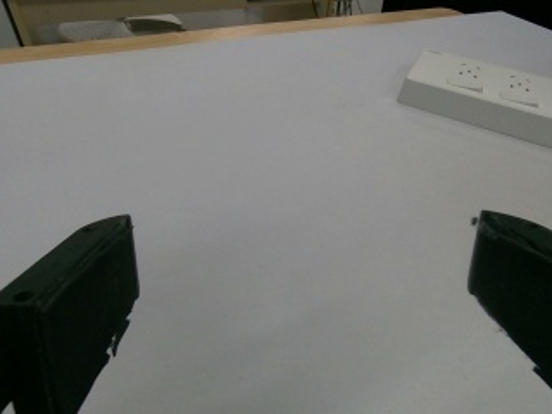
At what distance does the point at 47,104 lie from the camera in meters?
0.300

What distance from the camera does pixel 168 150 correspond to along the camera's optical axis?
0.268m

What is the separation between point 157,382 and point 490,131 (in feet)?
1.040

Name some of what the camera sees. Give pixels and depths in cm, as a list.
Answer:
- power strip (521,104): 31.3 cm

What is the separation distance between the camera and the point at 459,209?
24.6 centimetres

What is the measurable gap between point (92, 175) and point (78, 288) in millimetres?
200

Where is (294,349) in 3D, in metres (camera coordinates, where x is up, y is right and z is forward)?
(-0.064, 0.008, 0.167)

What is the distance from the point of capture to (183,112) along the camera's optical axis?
0.306 metres

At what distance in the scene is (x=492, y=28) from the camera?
0.538 metres

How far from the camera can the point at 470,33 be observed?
0.513m

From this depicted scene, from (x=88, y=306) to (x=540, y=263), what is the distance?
87mm

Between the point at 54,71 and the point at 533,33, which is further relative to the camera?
the point at 533,33

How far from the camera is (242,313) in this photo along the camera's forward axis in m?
0.179

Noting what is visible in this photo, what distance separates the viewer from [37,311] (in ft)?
0.182

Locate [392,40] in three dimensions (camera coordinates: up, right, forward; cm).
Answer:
(20.7, 14.4, 46.8)

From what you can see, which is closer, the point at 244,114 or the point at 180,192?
the point at 180,192

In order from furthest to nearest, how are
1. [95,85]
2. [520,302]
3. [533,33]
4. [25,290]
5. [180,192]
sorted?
1. [533,33]
2. [95,85]
3. [180,192]
4. [520,302]
5. [25,290]

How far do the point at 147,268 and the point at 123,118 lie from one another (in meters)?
0.155
